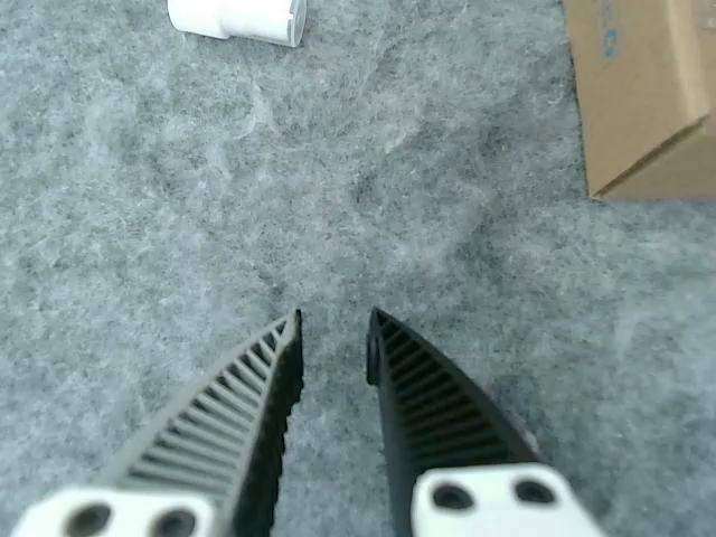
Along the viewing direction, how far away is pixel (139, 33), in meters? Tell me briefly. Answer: The distance from the camera to pixel (139, 33) is 0.171 meters.
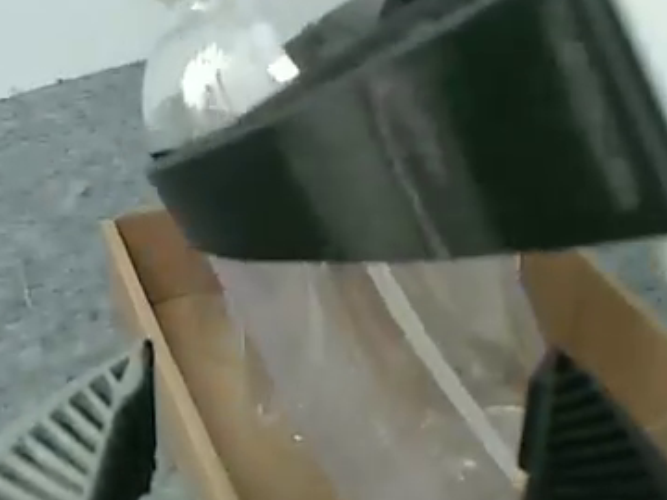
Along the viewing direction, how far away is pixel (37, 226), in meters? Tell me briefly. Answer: The distance from the camera to pixel (37, 226) is 0.358 meters.
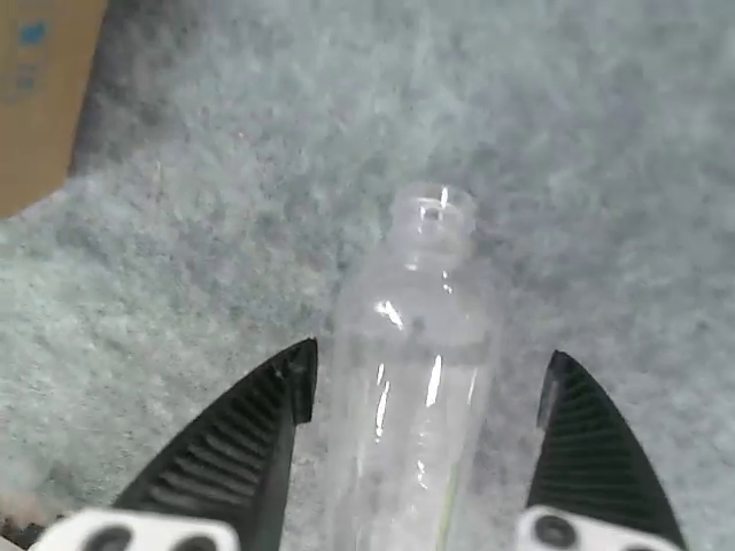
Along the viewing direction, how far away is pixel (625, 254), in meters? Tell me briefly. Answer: The distance from the camera to pixel (625, 254) is 0.145 meters.
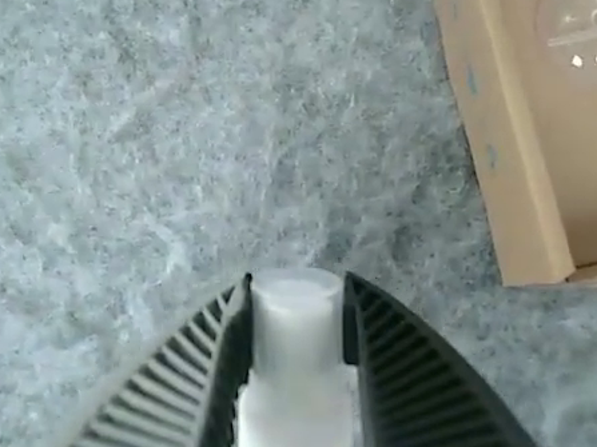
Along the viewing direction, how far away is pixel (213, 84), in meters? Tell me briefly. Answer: The distance from the camera to pixel (213, 84) is 0.203 meters.
